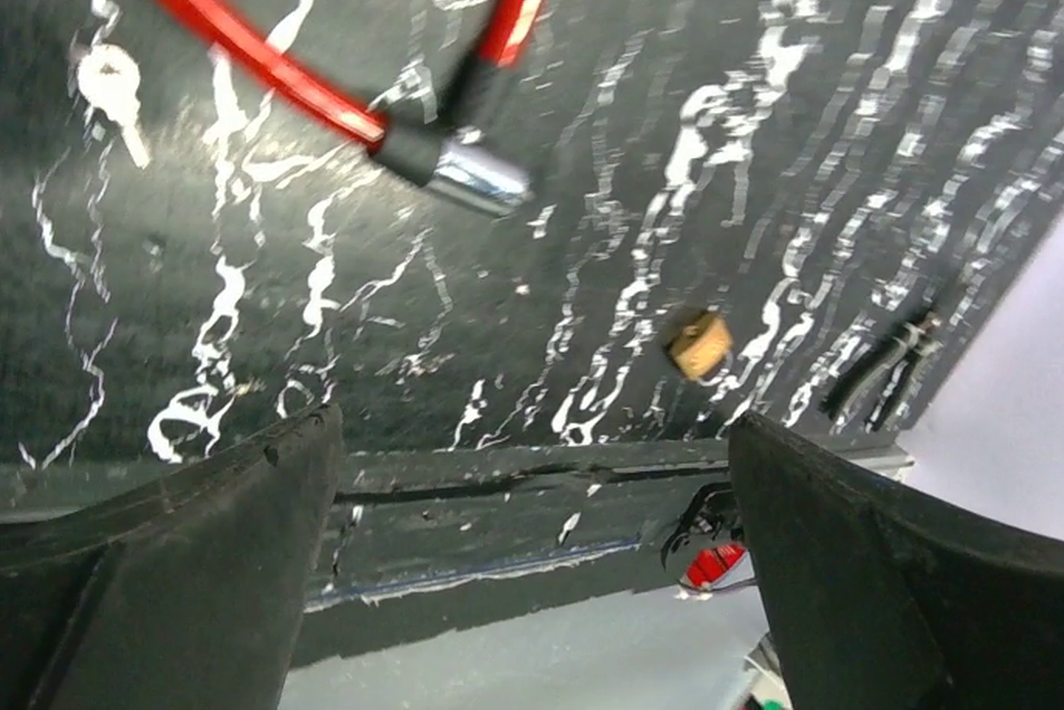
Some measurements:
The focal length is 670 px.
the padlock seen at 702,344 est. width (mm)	39
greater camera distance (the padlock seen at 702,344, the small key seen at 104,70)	padlock
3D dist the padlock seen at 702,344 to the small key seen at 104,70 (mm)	321
